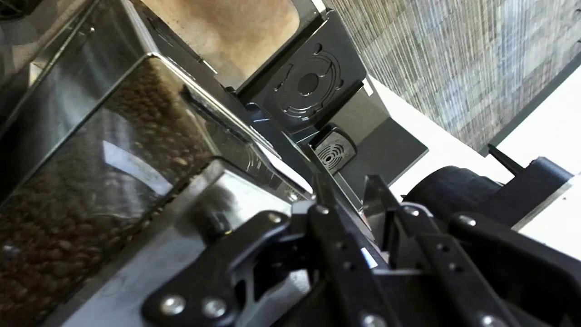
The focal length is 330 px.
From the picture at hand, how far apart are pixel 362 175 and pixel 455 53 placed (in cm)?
185.7

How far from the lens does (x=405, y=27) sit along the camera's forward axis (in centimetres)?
192.8

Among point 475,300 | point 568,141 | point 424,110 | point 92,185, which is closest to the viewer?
point 475,300

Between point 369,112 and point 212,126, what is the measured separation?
2.361 feet

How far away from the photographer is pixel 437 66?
90.54 inches

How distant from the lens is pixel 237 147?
8.90 inches

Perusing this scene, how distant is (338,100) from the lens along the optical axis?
78.3cm

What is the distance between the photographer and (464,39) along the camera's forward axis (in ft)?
7.424

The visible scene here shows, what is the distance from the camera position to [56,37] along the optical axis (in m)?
0.445

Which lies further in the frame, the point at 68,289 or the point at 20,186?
the point at 20,186

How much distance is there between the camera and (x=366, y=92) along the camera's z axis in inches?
32.29

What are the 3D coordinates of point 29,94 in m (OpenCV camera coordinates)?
(-0.268, -0.071, 0.342)

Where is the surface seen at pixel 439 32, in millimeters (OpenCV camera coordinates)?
(929, -825, 2090)

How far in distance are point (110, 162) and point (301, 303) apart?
19.2 centimetres

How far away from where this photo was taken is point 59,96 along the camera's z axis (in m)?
0.321

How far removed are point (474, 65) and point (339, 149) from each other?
2183 millimetres

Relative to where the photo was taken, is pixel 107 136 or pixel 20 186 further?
pixel 20 186

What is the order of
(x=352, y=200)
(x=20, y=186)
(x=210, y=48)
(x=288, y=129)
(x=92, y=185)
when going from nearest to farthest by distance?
1. (x=92, y=185)
2. (x=20, y=186)
3. (x=210, y=48)
4. (x=288, y=129)
5. (x=352, y=200)

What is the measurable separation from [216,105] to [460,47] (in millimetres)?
2462

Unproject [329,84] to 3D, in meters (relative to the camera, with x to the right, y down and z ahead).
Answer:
(0.085, -0.175, 0.739)

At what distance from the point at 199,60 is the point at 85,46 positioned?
0.225 metres

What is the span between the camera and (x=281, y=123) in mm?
733

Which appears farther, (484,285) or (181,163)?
(181,163)
